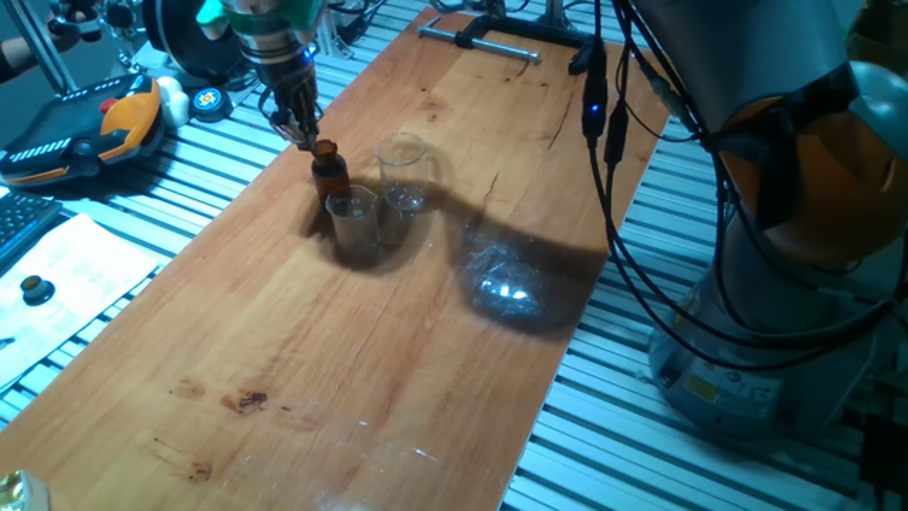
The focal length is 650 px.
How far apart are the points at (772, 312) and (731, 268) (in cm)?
5.9
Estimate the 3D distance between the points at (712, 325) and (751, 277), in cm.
6.5
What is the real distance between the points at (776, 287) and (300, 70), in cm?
61.2
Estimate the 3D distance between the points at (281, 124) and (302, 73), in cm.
7.2
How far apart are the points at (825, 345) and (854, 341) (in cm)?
4.2
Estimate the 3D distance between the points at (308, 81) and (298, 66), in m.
0.067
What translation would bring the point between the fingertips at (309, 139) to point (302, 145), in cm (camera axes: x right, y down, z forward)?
-0.3, 1.4, -3.2
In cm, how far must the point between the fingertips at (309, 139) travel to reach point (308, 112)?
4.1
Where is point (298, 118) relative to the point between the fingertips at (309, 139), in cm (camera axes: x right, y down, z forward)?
0.0, -1.7, -7.0
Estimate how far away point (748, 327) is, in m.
0.650
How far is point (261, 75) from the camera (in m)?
0.838
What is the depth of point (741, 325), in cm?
65.5
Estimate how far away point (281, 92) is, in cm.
85.1
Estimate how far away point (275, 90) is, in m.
0.849
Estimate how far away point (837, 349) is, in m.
0.642
